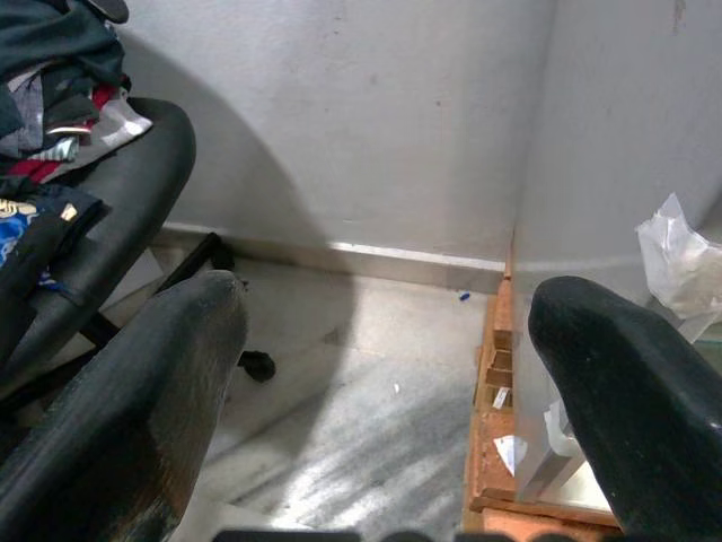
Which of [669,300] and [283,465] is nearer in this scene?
[669,300]

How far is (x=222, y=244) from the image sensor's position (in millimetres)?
1049

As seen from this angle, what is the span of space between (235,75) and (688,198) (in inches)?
26.86

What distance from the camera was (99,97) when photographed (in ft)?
1.842

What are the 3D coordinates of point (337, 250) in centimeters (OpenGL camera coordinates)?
(-5.0, 4.4, -95.3)

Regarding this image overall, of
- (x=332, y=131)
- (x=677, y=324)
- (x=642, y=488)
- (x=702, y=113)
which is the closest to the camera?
(x=642, y=488)

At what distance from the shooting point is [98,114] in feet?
1.842

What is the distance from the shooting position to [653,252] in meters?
0.179

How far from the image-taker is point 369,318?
93.9 centimetres

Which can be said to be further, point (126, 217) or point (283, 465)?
point (283, 465)

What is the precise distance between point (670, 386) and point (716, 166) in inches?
4.73

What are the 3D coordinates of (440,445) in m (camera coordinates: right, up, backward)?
(0.134, -0.295, -0.777)

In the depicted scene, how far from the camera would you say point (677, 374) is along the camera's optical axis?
0.061 m

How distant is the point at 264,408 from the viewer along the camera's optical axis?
85.9cm

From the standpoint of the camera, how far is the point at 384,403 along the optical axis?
83.3cm

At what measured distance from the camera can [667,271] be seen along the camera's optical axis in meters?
0.171

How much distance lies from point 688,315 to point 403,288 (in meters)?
0.792

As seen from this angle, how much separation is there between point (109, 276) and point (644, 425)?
560 millimetres

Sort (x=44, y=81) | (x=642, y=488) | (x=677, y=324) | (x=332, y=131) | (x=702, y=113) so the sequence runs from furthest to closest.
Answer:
1. (x=332, y=131)
2. (x=44, y=81)
3. (x=677, y=324)
4. (x=702, y=113)
5. (x=642, y=488)

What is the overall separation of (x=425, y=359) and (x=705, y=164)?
75.1 centimetres

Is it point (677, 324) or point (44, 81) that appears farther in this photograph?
point (44, 81)

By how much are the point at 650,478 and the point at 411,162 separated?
2.324ft

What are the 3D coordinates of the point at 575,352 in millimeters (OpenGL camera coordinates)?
(39, -15, -83)
